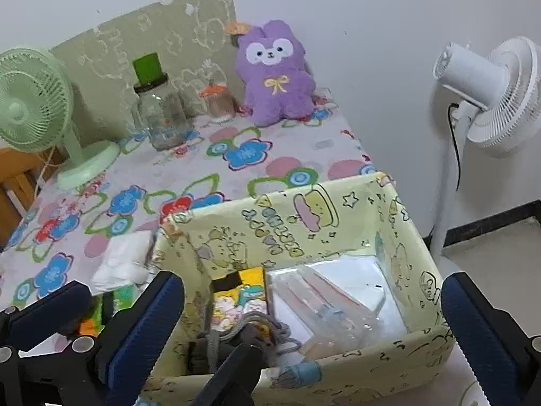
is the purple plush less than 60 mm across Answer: No
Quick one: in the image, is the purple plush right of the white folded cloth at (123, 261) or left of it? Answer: Right
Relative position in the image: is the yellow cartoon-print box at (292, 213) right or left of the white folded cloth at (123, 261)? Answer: Right
